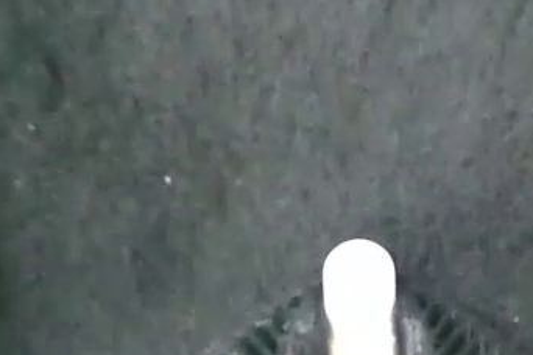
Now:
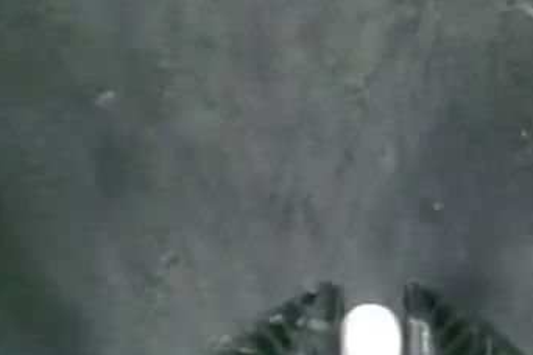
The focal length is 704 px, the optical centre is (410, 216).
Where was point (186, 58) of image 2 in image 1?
[268, 142]
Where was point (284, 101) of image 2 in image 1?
[365, 195]
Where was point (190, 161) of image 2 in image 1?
[250, 257]
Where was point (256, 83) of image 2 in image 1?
[338, 173]
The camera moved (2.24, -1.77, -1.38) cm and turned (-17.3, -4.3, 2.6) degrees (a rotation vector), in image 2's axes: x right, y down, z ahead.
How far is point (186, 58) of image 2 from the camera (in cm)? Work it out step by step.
Match in image 1: (268, 142)
Lens distortion: small
Without the rotation = (268, 142) rotated by (17.3, 4.3, -2.6) degrees = (305, -79)
Disparity in y = -79 - 58 = -137 px
Pixels from centre = -79 - 216 = -295 px
Depth = (focal length * move down - pixels from centre * move ahead) / disparity = (704 * (-1.77) - (-295) * (-1.38)) / (-137) = (-1246.08 - 407.1) / (-137) = -1653.18 / (-137) = 12.1 cm
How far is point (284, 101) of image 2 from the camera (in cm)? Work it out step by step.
Match in image 1: (365, 195)
Lens distortion: small
Without the rotation = (365, 195) rotated by (17.3, 4.3, -2.6) degrees = (411, -25)
Disparity in x = 411 - 284 = 127 px
Pixels from centre = 411 - 410 = 1 px
Depth = (focal length * move right - pixels from centre * move ahead) / disparity = (704 * 2.24 - 1 * (-1.38)) / 127 = (1576.96 - (-1.38)) / 127 = 1578.34 / 127 = 12.4 cm
